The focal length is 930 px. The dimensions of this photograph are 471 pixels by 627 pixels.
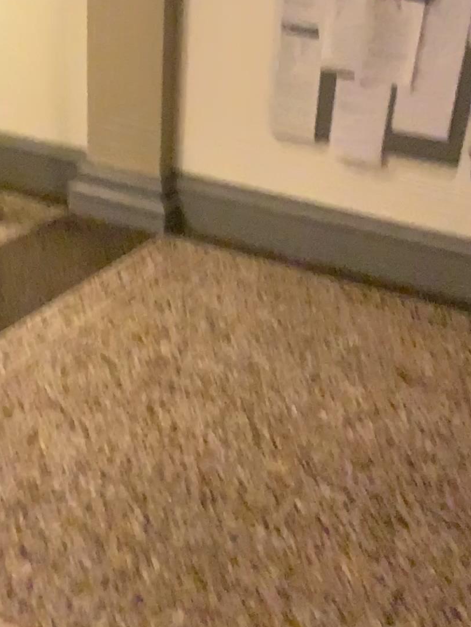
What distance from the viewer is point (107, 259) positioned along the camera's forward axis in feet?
12.3

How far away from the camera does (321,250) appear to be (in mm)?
3701

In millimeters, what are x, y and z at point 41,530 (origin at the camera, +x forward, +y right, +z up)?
(2291, -476, -533)

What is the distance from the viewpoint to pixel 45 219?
13.4ft

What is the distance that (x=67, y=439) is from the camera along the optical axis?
8.67 ft

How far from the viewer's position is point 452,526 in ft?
7.89

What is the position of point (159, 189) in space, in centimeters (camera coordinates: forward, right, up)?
(387, -32, 52)

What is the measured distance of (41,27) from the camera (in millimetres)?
3943

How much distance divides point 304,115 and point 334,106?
0.13 meters

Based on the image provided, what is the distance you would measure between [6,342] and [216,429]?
2.74 ft

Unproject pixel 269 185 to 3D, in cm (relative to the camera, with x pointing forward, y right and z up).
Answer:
(370, 13, 51)

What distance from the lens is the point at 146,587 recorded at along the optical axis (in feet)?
7.03

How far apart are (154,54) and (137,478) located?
186cm

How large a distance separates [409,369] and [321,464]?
646 mm

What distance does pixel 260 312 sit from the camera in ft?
11.2

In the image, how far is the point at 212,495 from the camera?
8.08 feet
